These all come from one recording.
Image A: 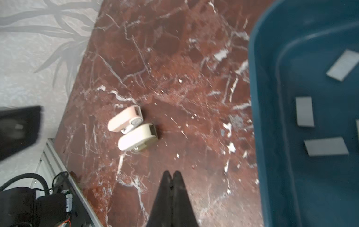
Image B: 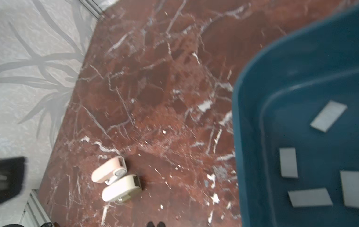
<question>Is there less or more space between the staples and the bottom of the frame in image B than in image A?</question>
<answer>Less</answer>
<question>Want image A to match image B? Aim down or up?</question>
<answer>Up</answer>
